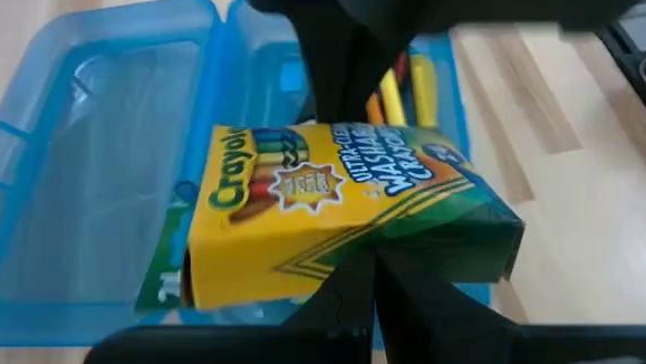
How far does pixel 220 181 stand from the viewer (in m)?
0.109

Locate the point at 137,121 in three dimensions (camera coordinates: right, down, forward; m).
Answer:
(-0.118, -0.039, 0.236)

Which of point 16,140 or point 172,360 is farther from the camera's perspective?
point 16,140

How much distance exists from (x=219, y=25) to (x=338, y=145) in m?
0.168

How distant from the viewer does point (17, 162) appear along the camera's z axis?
0.220 metres

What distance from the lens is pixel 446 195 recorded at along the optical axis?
0.336ft

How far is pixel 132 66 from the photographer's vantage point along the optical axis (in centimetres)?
25.4

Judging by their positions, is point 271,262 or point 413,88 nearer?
point 271,262

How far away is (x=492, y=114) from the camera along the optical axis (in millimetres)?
223

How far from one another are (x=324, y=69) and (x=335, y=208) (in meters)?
0.050

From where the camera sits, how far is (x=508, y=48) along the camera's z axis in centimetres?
24.4

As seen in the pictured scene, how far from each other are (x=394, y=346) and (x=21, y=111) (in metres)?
0.272

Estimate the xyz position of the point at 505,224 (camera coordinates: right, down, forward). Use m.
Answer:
(0.050, 0.012, 0.096)

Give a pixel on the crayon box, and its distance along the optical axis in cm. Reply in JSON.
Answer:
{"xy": [334, 214], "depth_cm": 9.5}

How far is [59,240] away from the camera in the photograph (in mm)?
206

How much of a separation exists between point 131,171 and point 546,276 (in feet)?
0.793

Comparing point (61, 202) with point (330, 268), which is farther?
point (61, 202)

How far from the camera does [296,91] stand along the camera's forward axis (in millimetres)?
237
